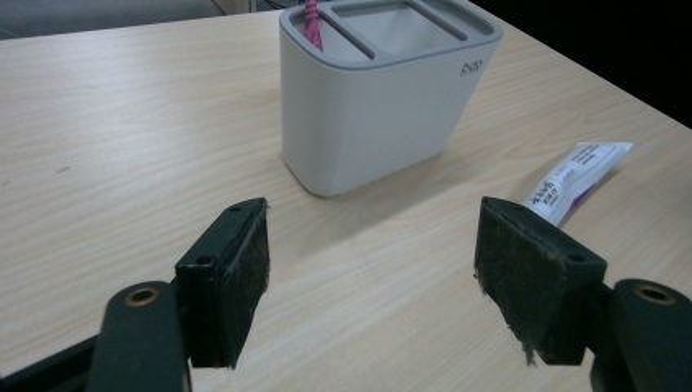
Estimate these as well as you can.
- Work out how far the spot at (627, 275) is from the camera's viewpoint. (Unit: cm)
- Estimated at 26.7 centimeters.
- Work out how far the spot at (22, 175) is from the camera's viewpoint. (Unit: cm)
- Estimated at 24.3 centimeters.
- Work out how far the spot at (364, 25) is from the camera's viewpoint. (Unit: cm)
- Estimated at 25.9 centimeters.
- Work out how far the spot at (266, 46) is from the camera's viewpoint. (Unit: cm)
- Estimated at 41.0 centimeters.
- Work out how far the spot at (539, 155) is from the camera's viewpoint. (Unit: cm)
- Estimated at 34.9 centimeters.
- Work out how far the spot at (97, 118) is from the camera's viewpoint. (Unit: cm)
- Estimated at 29.1 centimeters.
